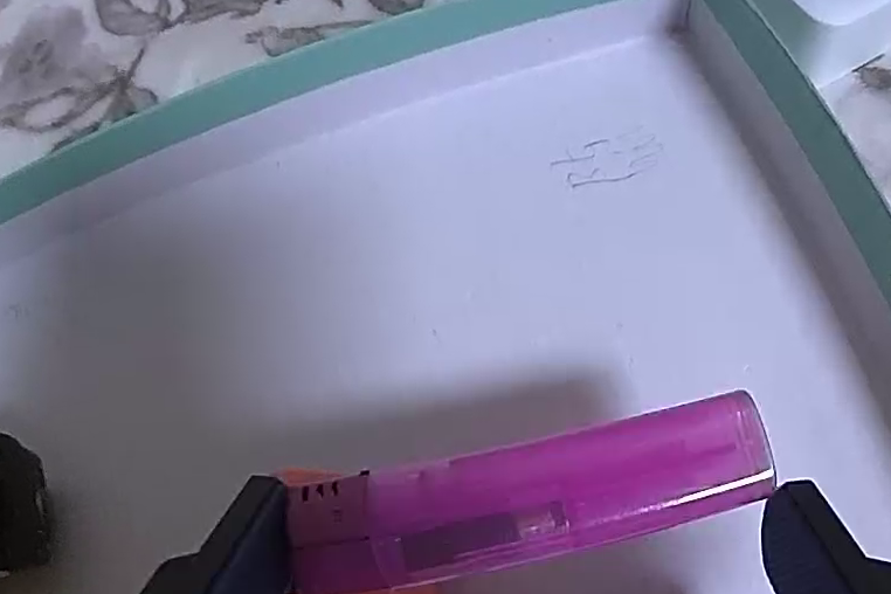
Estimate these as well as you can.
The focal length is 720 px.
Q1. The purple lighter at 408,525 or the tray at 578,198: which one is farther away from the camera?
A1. the tray

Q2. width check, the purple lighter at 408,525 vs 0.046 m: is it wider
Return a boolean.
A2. false

